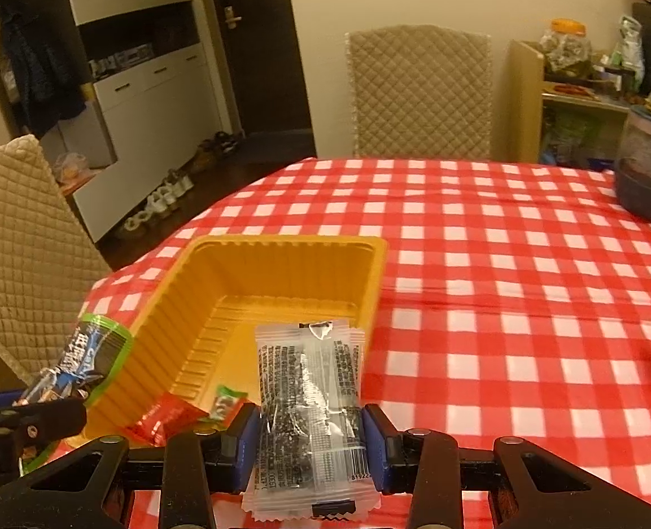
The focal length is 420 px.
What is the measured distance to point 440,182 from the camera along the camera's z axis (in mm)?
649

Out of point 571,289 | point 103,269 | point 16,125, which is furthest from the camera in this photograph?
point 16,125

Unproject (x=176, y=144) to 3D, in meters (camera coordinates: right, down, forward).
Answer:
(-1.004, -0.839, 2.690)

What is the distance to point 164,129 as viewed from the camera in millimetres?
2548

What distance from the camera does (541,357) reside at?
1.141 feet

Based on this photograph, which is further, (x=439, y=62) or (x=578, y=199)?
(x=439, y=62)

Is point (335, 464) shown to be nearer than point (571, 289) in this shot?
Yes

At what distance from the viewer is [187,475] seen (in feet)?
0.231

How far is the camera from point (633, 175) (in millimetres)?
500

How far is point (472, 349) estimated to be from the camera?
1.213 feet

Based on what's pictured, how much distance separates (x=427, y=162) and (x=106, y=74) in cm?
227.4

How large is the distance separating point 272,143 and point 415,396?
3.047 m

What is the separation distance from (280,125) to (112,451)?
3433 millimetres

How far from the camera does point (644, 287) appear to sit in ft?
1.307

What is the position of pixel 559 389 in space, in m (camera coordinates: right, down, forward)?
(0.206, 0.103, 0.318)

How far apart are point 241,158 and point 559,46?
7.846 feet

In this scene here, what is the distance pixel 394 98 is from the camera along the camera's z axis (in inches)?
47.23

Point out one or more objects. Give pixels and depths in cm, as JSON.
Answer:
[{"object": "red wrapped snack", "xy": [165, 416], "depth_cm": 31.1}, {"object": "pouch", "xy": [86, 357], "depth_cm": 19.0}]
